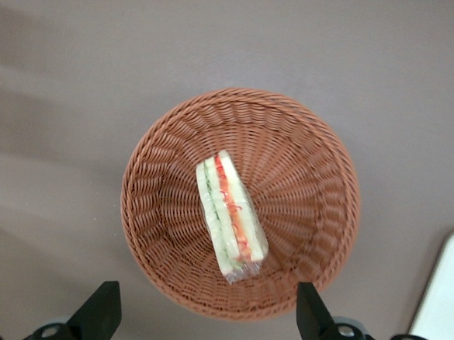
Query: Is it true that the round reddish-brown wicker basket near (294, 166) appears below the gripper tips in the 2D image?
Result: No.
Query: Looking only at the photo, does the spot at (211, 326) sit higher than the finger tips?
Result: No.
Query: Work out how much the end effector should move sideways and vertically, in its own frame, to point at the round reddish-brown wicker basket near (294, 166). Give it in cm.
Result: You'd move 9.4 centimeters to the right and 4.4 centimeters up.
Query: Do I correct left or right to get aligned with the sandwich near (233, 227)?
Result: Right, as far as I can tell.
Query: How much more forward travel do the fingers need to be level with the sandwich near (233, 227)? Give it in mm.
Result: Roughly 159 millimeters ahead of the tips.
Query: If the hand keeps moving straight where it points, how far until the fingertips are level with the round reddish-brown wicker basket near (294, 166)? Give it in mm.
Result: I'd say 244 millimeters.
